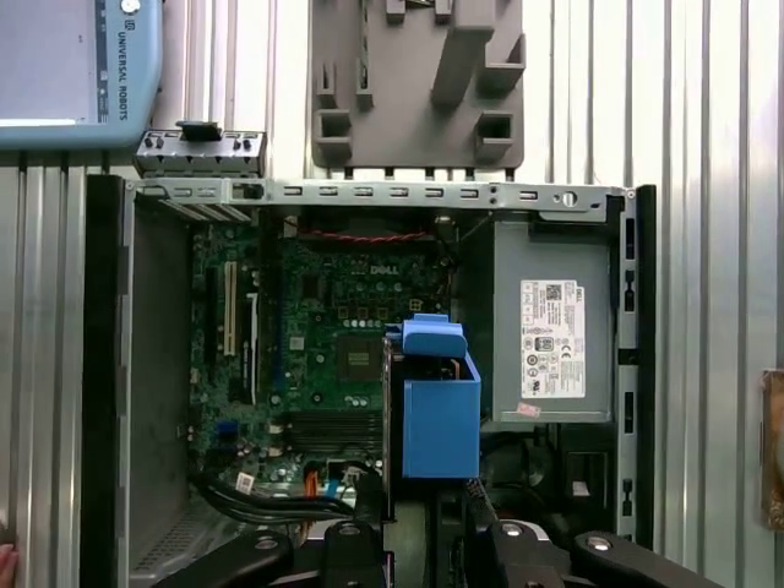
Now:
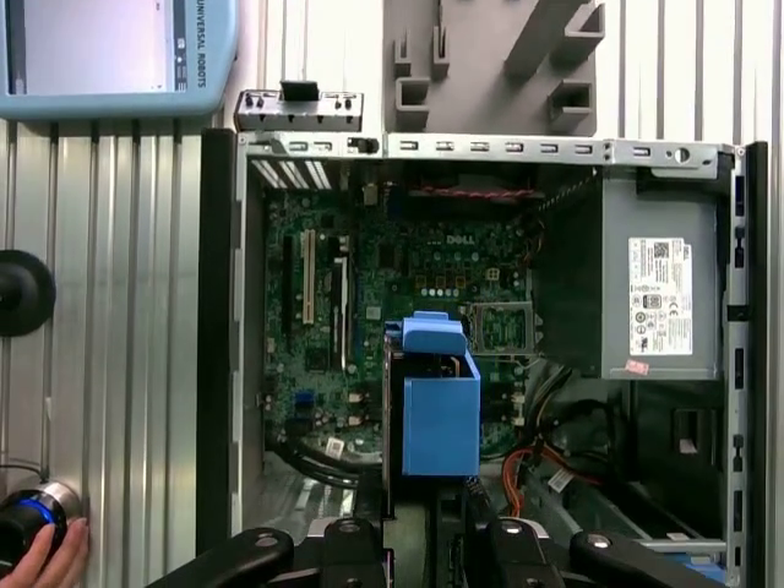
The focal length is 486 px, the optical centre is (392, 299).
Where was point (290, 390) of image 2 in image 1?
[214, 420]
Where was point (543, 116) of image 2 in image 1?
[469, 146]
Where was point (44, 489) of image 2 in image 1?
out of view
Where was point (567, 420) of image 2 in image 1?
[493, 451]
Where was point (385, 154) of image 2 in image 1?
[269, 200]
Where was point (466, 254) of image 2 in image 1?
[389, 284]
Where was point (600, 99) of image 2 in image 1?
[528, 128]
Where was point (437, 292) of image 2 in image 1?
[360, 323]
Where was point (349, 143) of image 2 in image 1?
[235, 189]
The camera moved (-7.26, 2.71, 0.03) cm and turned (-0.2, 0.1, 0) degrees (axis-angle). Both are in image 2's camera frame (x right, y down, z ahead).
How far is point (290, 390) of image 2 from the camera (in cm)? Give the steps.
In image 1: (214, 420)
Lens distortion: small
Without the rotation = (214, 420) rotated by (0.2, -0.1, 0) degrees = (213, 418)
Parallax in x = 213 - 290 = -77 px
Pixels from centre = 213 - 392 = -179 px
Depth = (focal length × move right - pixels from centre × move ahead) / parallax = (486 × (-7.26) - (-179) × 0.03) / (-77) = (-3528.36 - (-5.37)) / (-77) = -3522.99 / (-77) = 45.8 cm
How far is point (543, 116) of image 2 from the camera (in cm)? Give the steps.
In image 1: (469, 146)
Lens distortion: small
Without the rotation = (469, 146) rotated by (0.2, -0.1, 0) degrees = (468, 144)
Parallax in x = 468 - 543 = -75 px
Pixels from centre = 468 - 392 = 76 px
Depth = (focal length × move right - pixels from centre × move ahead) / parallax = (486 × (-7.26) - 76 × 0.03) / (-75) = (-3528.36 - 2.28) / (-75) = -3530.64 / (-75) = 47.1 cm
